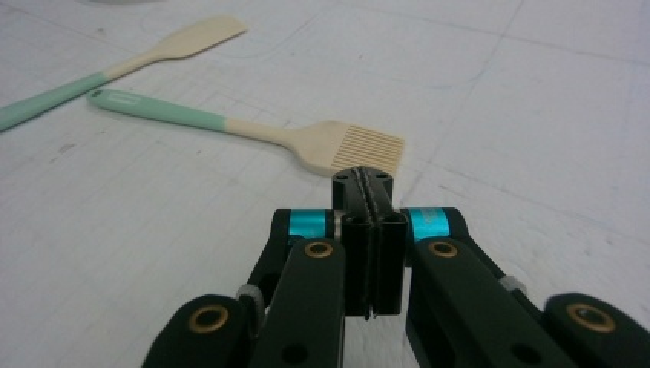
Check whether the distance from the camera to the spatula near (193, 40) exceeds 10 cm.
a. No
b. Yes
b.
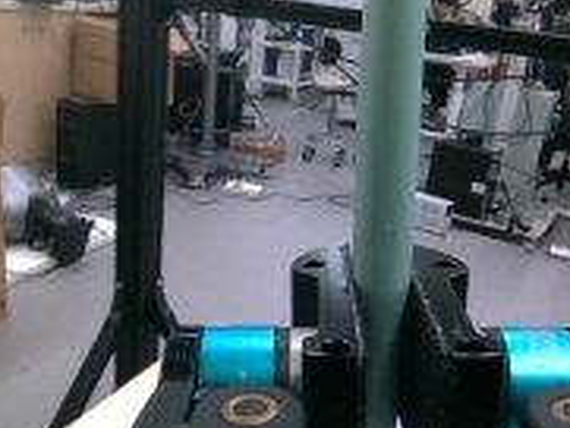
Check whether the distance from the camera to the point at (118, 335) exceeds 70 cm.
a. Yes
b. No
a.
